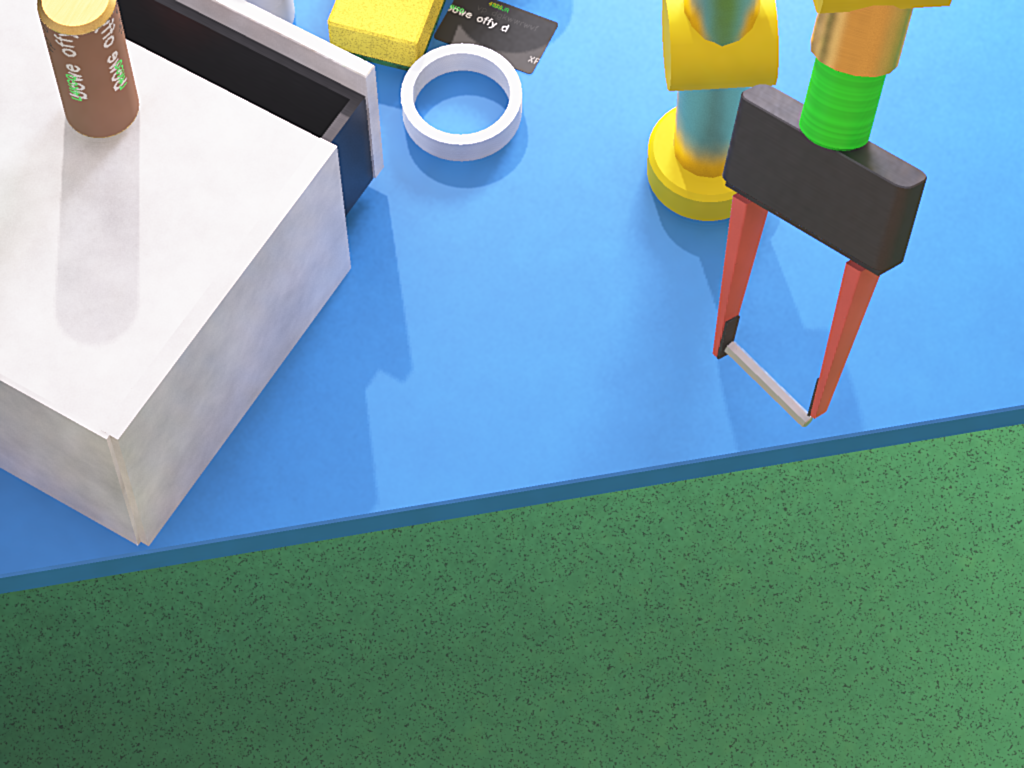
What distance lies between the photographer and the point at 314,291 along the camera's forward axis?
2.095 metres

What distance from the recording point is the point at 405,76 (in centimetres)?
219.6

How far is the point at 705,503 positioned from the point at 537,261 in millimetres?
997

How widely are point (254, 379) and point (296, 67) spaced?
231mm

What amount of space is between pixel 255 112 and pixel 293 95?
4.06 inches

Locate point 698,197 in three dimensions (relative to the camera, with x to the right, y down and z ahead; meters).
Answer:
(0.140, -0.140, 2.131)

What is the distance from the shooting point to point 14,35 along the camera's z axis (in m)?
2.042

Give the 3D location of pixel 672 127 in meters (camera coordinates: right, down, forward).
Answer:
(0.122, -0.195, 2.159)

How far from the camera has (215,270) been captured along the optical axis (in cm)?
194.8

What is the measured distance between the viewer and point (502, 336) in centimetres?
211.4

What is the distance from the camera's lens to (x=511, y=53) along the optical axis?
223.4 cm

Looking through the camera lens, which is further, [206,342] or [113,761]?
[113,761]

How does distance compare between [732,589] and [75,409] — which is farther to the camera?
[732,589]

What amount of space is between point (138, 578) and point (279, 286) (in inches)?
43.29

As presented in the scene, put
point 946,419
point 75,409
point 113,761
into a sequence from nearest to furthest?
point 75,409, point 946,419, point 113,761

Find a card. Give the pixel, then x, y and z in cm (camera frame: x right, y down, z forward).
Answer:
(498, 30), at (-1.1, -28.0, 224.4)

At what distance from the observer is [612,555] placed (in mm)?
3068

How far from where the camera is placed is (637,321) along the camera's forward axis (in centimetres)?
211.9
